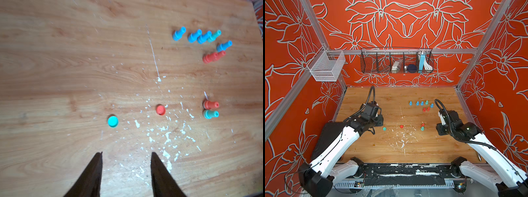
> Is the teal cap seen at 113,121 further away from the camera than the red cap seen at 160,110? Return a boolean.
False
> Under 7 inches from the camera, point 186,144? Return a boolean.
False
> In the actual world, the teal cap seen at 113,121 is how far from the red cap seen at 160,110, in inches? Tell me briefly.
Estimated: 5.4 inches.
> Which is closer to where the photo was taken from, point 86,130 or point 118,69? Answer in a sentence.
That's point 86,130.
> Does point 48,28 appear closer to the camera than point 254,148 in this picture? Return a boolean.
True
> Could you tell me how far apart point 175,127 and point 48,28 really are, in inches? Tell me briefly.
Roughly 16.6 inches.
